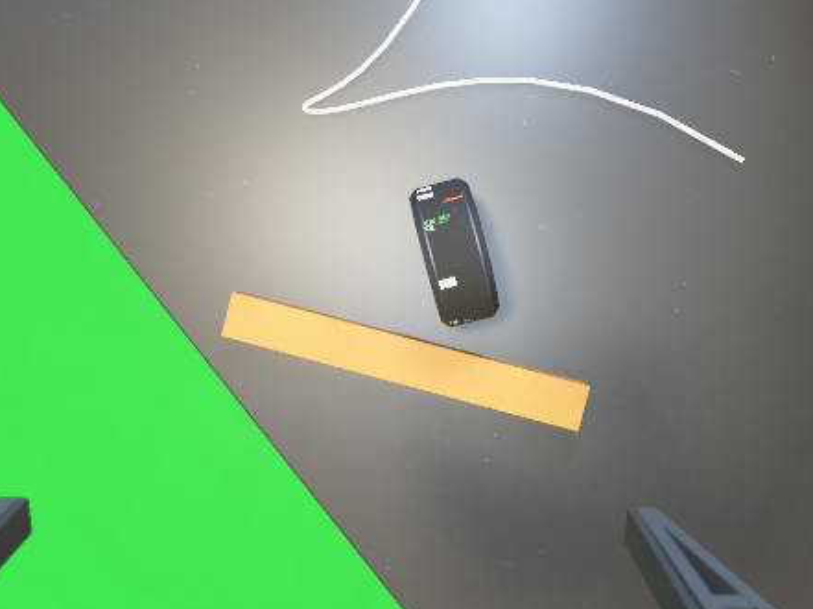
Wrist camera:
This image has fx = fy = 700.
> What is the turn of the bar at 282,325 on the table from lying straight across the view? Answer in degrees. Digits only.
15
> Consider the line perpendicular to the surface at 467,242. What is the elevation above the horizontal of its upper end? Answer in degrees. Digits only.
87
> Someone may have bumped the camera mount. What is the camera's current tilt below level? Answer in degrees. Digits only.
86
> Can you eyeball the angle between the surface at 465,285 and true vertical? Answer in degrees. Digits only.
61
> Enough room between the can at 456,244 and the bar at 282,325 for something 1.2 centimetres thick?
yes
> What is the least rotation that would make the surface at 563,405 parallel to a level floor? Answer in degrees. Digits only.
0
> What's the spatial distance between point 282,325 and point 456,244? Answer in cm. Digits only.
13.6
